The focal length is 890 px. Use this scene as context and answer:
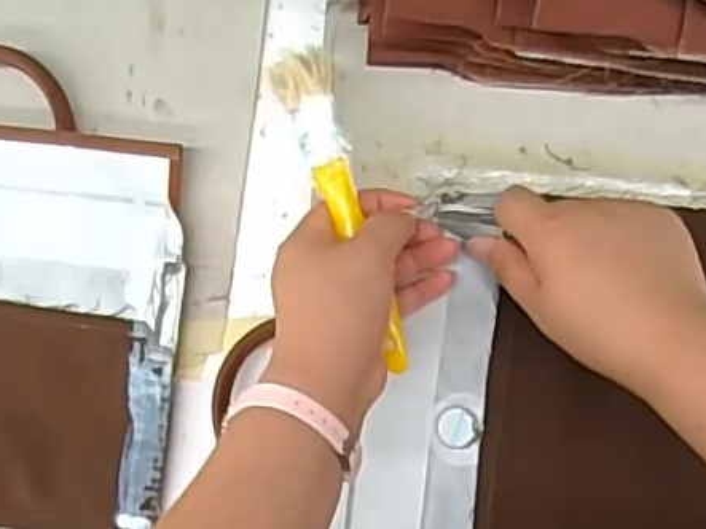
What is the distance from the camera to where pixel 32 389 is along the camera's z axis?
0.50 m

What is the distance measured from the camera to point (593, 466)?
1.486ft

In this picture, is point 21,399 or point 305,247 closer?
point 305,247

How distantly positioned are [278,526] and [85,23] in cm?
31.8

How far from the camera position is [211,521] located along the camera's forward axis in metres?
0.33

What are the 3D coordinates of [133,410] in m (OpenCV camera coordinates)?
(-0.119, 0.079, 0.490)

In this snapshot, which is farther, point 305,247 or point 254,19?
point 254,19

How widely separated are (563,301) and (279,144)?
184mm

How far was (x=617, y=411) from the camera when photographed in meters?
0.45

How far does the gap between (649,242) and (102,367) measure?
29.4 cm

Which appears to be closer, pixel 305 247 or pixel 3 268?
pixel 305 247

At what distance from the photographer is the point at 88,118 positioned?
1.664 ft

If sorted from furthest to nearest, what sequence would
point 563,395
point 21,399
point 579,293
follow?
point 21,399 → point 563,395 → point 579,293

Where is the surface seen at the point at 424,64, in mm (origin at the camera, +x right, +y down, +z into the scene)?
(38, -105, 470)

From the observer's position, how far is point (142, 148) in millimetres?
488

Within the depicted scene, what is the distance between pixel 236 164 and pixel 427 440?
182 mm

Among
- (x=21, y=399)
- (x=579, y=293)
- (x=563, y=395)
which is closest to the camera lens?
(x=579, y=293)

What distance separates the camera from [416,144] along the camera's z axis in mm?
479

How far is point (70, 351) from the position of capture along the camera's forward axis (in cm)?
49.7

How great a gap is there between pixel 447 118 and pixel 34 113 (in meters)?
0.23

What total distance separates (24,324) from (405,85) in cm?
24.8

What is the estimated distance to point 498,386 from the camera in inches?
18.15

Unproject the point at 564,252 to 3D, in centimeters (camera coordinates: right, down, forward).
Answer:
(9.7, -0.5, 40.3)
